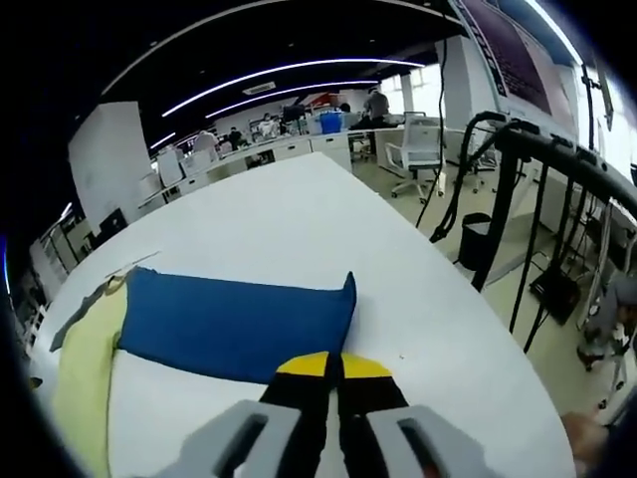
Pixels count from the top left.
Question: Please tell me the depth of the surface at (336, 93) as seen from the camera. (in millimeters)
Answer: 5033 millimeters

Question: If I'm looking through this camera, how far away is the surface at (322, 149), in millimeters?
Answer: 1983 millimeters

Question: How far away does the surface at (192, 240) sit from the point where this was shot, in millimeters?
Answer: 360 millimeters

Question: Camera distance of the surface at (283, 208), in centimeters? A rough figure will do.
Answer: 38 centimeters

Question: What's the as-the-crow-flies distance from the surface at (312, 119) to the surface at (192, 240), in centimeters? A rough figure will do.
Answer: 253 centimeters

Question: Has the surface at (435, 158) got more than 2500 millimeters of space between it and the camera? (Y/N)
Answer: N

